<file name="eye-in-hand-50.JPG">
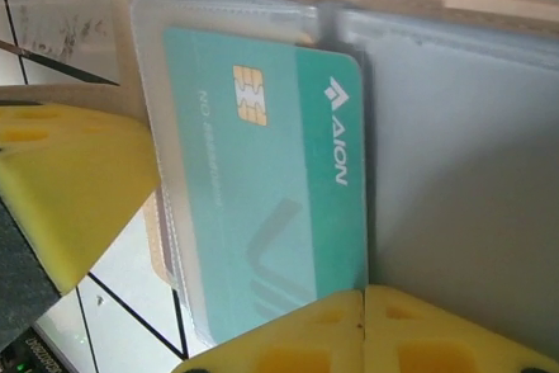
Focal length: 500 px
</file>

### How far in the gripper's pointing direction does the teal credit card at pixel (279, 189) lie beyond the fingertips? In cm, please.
1.2 centimetres

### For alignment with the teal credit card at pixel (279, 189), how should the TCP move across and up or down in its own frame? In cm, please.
left by 1.6 centimetres; up by 2.0 centimetres

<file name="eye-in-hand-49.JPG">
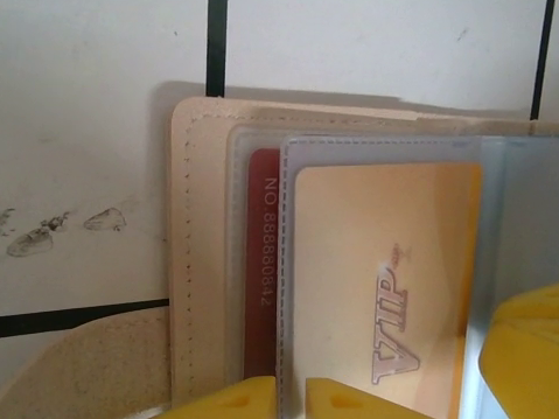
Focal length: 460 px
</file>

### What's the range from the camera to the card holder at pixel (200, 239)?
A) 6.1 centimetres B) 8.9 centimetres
B)

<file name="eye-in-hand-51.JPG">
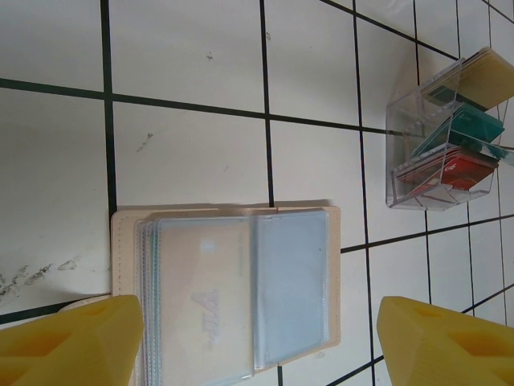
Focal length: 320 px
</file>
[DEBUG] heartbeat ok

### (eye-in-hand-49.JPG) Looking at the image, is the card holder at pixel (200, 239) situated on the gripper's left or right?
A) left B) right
A)

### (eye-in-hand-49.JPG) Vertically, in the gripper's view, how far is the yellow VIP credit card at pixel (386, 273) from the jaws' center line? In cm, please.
up by 1.6 centimetres

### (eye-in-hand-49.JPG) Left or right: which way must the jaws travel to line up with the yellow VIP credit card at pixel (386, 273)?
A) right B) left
A)

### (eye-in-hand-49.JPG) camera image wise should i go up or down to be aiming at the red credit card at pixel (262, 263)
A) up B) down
A)

